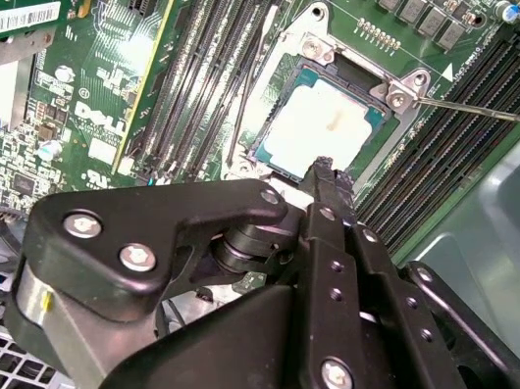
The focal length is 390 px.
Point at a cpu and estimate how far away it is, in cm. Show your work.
Location: (319, 129)
Opposite edges: (291, 172), (344, 94)
Apparent span = √((344 − 291)² + (172 − 94)²) = 94 px
Real span ≈ 4.7 cm
Distance from the camera = focal length × real span / apparent span = 390 × 4.7 / 94 = 19.5 cm
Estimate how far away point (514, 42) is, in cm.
15.7
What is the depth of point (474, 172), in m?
0.205
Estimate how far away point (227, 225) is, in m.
0.100
